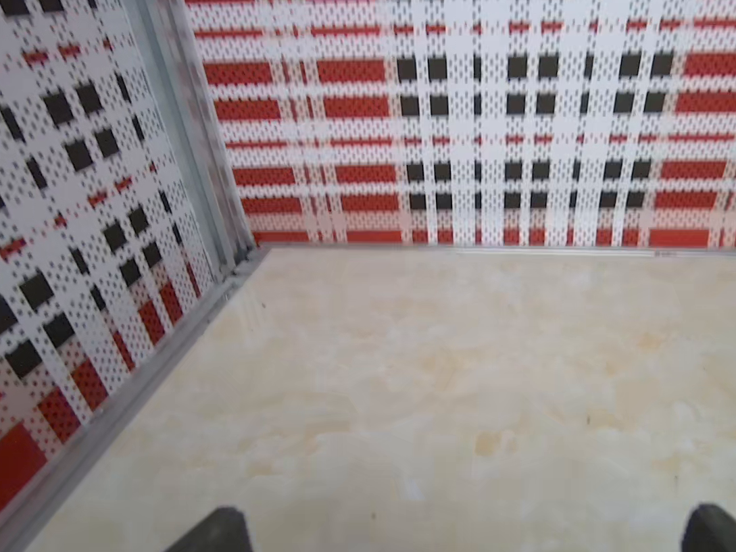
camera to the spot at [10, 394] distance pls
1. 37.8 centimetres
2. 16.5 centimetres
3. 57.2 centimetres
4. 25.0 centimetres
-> 1
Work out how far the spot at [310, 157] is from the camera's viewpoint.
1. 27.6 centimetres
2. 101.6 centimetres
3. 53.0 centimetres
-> 3
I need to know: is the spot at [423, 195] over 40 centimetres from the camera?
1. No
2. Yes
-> 2
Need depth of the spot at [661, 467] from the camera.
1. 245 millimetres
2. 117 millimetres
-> 1
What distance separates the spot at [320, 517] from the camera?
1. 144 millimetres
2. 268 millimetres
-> 2
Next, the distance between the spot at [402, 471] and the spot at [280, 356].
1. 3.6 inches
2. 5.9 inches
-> 2
